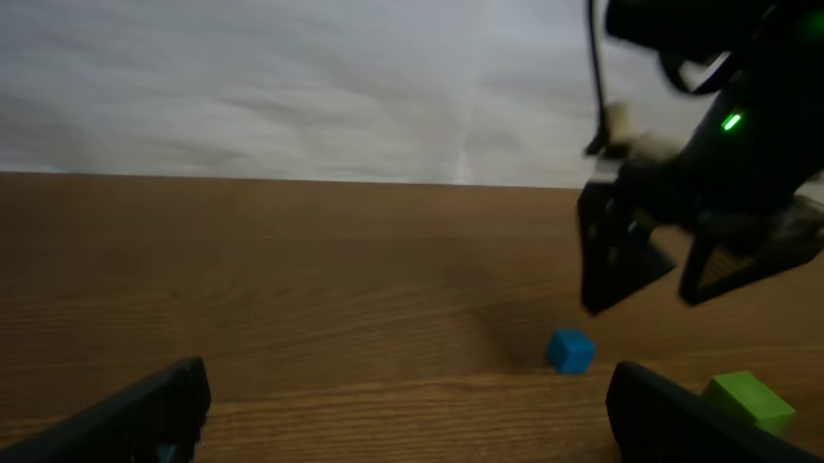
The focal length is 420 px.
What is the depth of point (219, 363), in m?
0.313
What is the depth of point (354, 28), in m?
0.539
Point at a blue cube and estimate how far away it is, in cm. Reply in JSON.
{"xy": [571, 353], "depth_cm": 33.9}
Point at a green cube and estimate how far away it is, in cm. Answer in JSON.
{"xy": [751, 399], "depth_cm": 25.0}
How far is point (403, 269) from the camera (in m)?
0.455
